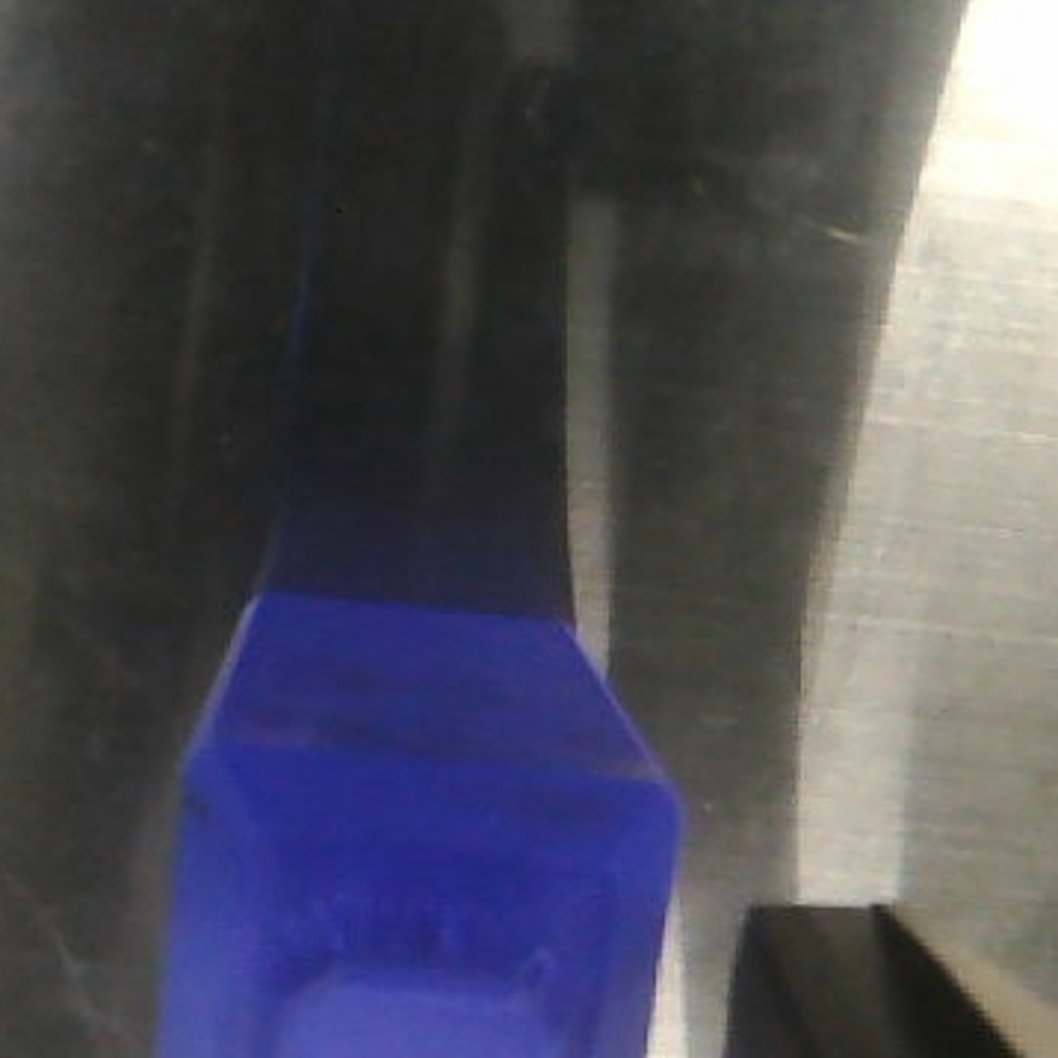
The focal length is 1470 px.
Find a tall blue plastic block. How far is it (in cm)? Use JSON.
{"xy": [429, 840], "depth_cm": 12.7}
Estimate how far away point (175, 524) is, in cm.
19.2
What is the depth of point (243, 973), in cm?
12.5
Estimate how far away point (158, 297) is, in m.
0.187
